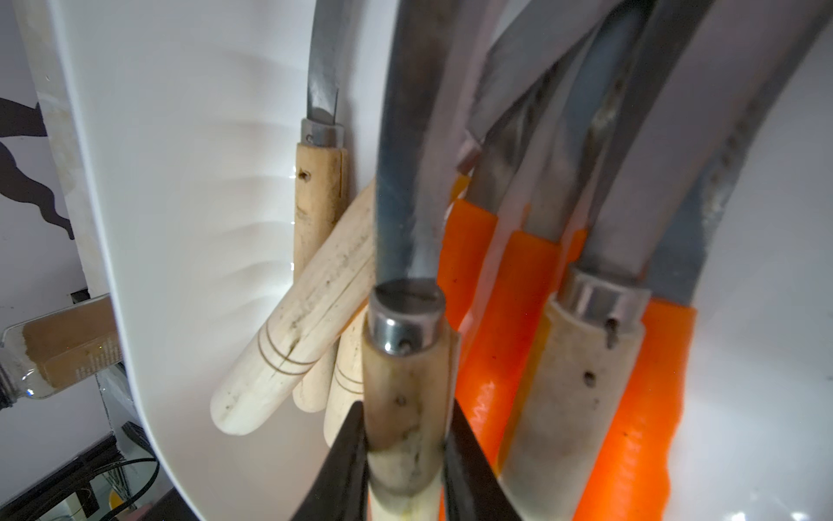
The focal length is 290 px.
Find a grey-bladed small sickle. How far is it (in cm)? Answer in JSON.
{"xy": [325, 96], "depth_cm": 11.2}
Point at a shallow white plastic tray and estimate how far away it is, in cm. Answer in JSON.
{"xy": [186, 74], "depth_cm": 9.4}
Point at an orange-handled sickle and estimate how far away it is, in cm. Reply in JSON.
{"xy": [629, 485], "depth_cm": 9.3}
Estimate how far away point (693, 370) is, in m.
0.089
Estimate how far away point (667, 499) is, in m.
0.096
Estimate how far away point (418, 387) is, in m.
0.066
